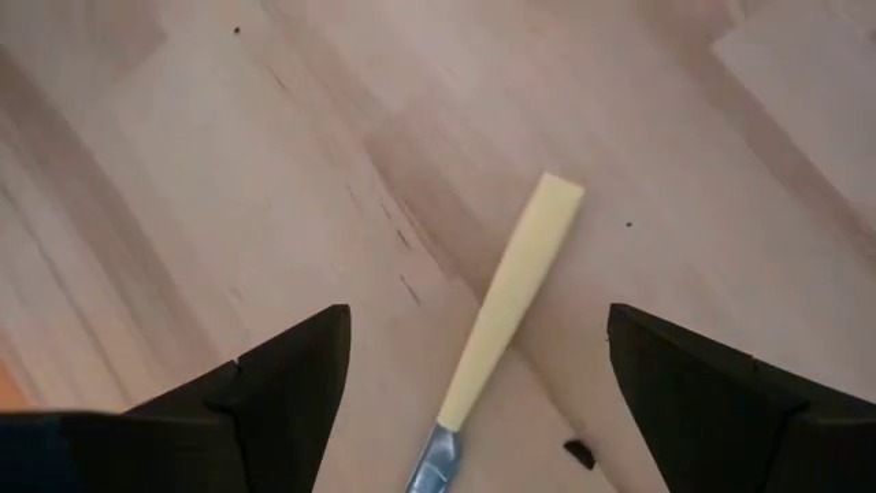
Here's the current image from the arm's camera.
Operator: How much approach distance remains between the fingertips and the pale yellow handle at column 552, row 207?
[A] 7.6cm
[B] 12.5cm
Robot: A
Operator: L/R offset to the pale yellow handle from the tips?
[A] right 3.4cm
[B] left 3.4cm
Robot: A
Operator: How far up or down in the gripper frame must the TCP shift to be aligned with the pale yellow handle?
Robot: up 1.1cm
